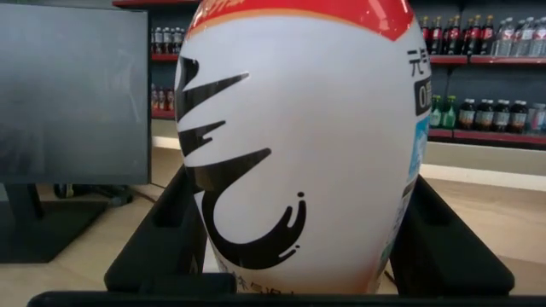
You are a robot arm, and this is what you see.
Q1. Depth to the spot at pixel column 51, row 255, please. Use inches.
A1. 15.8in

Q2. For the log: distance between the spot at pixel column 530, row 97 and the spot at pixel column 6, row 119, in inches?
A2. 77.4in

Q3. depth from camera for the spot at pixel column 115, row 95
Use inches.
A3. 16.4in

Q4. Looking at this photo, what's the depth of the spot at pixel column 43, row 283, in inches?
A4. 14.3in

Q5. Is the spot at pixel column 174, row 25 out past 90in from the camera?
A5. Nope

